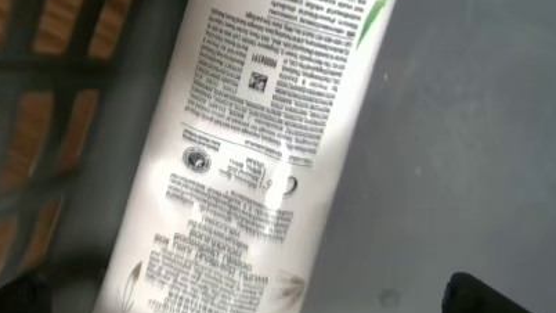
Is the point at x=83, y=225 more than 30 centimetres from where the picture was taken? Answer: No.
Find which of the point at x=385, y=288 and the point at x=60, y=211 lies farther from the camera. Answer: The point at x=385, y=288.
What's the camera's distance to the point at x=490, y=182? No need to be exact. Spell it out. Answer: Fifteen centimetres.
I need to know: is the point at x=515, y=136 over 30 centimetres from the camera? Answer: No.
